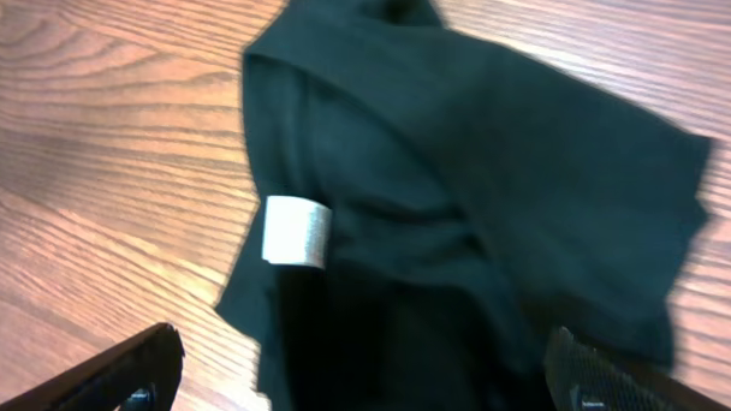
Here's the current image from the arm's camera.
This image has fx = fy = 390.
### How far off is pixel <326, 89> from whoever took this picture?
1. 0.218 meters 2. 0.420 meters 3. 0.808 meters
1. 0.218 meters

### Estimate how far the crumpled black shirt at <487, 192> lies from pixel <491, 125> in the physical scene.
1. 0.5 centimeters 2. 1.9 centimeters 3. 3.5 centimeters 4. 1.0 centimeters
3. 3.5 centimeters

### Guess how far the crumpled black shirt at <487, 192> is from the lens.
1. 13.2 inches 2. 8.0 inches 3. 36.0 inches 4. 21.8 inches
2. 8.0 inches

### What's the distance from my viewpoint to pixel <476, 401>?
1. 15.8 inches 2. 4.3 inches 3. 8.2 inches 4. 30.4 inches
3. 8.2 inches

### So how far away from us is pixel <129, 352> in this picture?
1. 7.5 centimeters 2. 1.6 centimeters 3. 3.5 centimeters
1. 7.5 centimeters

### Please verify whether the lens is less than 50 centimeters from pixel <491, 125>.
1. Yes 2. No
1. Yes

